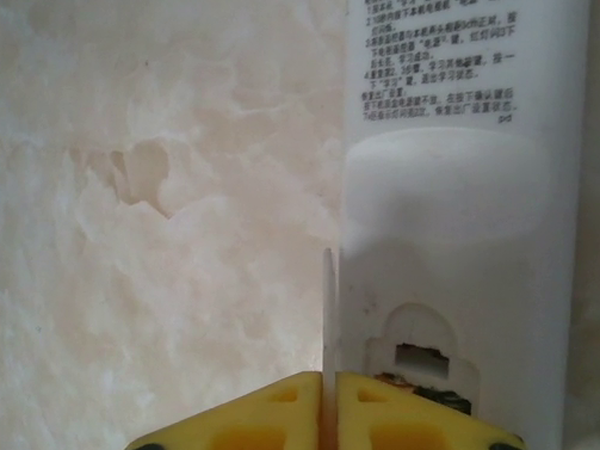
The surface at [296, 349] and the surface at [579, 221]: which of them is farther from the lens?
The surface at [296, 349]
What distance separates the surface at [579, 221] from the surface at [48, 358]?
25.7 centimetres
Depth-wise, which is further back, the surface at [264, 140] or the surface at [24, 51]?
The surface at [24, 51]
